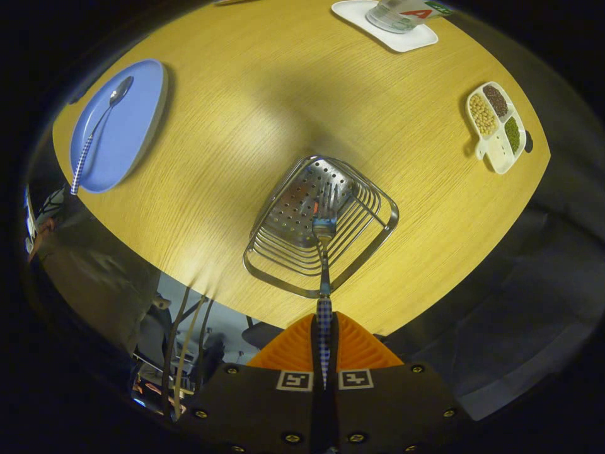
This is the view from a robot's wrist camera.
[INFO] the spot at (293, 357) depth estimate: 3.2 inches
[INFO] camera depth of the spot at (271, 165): 7.9 inches
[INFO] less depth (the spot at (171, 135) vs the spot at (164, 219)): The spot at (171, 135)
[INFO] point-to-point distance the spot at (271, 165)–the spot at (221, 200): 2.7 inches
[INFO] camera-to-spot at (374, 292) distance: 11.8 inches
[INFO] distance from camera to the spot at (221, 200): 8.4 inches
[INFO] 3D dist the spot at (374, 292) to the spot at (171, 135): 14.7 inches
